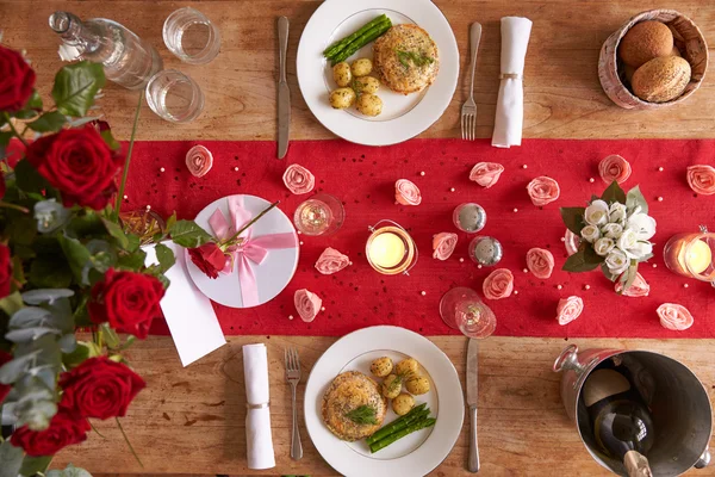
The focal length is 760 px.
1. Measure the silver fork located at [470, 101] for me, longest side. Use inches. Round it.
Around 8 inches
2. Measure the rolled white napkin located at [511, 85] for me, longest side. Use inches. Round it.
Around 8 inches
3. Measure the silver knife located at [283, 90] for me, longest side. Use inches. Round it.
Around 9 inches
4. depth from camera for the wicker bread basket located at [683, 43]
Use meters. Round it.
Around 1.21 meters
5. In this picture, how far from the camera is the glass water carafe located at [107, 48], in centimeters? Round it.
Around 122 centimeters
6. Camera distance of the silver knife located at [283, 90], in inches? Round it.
Around 50 inches
